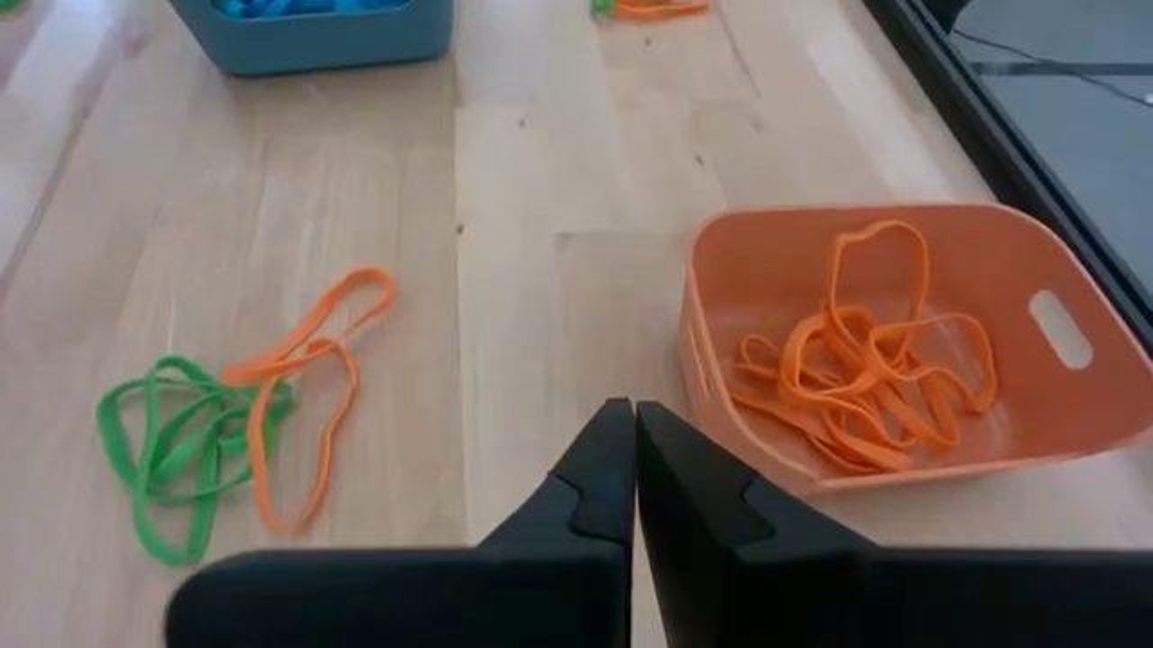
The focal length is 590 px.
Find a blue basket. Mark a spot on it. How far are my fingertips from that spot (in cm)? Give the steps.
Where the fingertips would meet: pixel (636, 424), depth ≈ 10.9 cm
Blue basket: pixel (310, 42), depth ≈ 31.3 cm
Ahead = object depth - fingertip depth = 31.3 - 10.9 = 20.4 cm
Right of the fingertips ≈ -15.6 cm
Down from the fingertips ≈ -17.1 cm
Straight-line distance = sqrt(ahead^2 + right^2 + down^2) = sqrt(20.4^2 + (-15.6)^2 + (-17.1)^2) = 30.9 cm
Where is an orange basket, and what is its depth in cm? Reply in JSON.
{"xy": [1071, 413], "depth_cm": 21.6}
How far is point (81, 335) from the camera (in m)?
0.235
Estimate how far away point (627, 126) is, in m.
0.333
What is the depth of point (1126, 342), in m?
0.204
